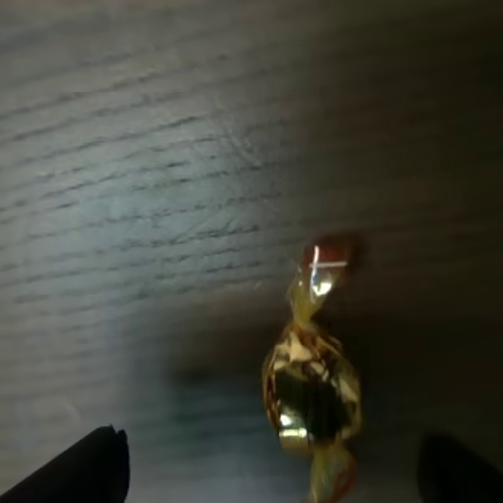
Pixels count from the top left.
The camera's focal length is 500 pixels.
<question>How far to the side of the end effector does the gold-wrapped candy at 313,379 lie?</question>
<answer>right: 0.006 metres</answer>
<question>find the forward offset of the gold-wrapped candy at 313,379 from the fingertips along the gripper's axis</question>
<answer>0.006 metres</answer>
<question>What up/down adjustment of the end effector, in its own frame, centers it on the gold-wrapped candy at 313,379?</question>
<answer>up: 0.008 metres</answer>
